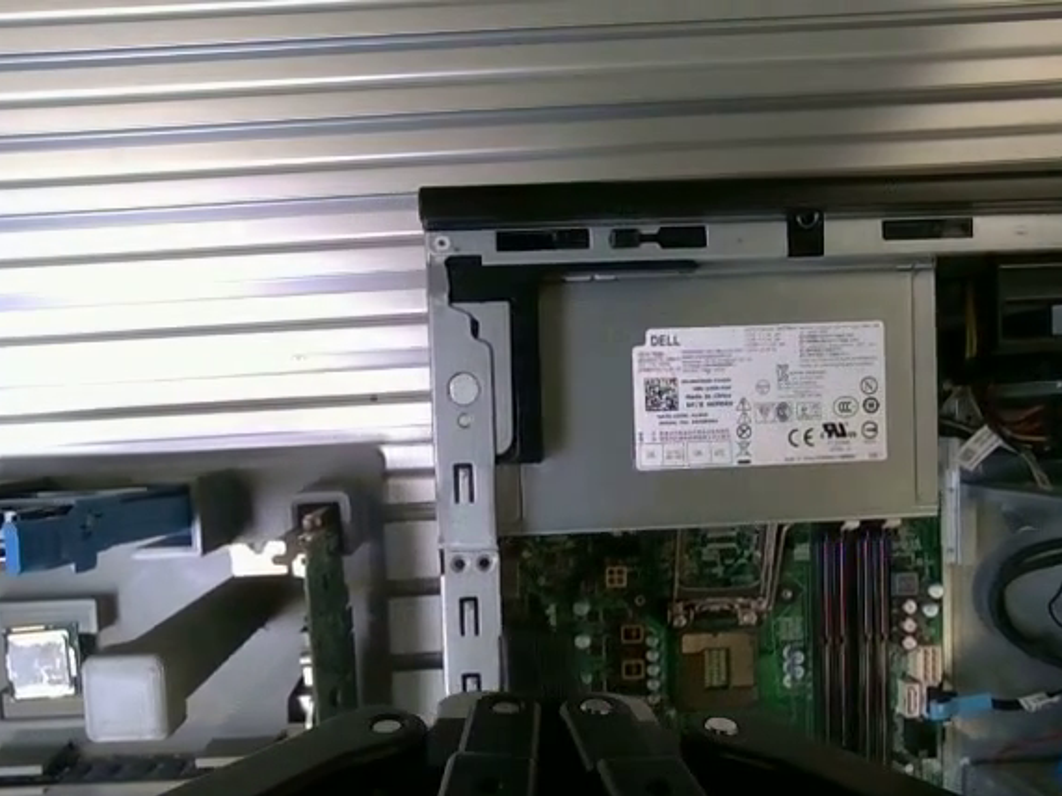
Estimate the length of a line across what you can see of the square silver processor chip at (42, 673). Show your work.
Real span ≈ 3.5 cm
Edges: (40, 628), (44, 698)
Span in pixels = √((44 − 40)² + (698 − 628)²) = 70 px
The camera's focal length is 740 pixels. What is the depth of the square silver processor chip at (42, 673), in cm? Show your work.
Distance from the camera = focal length × real span ÷ span in pixels = 740 × 3.5 ÷ 70 = 37.0 cm
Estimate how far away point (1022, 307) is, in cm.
22.6
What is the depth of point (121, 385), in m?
0.376
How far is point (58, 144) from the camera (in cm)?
37.0
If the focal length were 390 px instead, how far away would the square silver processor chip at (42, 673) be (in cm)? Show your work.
Distance from the camera = focal length × real span ÷ span in pixels = 390 × 3.5 ÷ 70 = 19.5 cm
